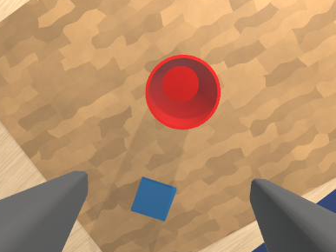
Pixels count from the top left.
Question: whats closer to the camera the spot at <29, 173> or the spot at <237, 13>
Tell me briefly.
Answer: Looks like the spot at <237, 13>.

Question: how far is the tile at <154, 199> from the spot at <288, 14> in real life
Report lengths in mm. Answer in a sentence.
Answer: I get 287 mm.

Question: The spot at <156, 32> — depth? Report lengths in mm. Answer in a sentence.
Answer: I'd say 348 mm.

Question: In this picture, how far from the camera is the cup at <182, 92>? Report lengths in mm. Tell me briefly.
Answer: 361 mm or so.

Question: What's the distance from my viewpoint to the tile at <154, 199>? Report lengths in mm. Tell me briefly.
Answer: Looks like 393 mm.

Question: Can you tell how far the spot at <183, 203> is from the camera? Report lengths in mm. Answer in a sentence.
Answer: The depth is 403 mm.

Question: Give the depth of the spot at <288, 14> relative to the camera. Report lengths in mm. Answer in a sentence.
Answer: That's 340 mm.

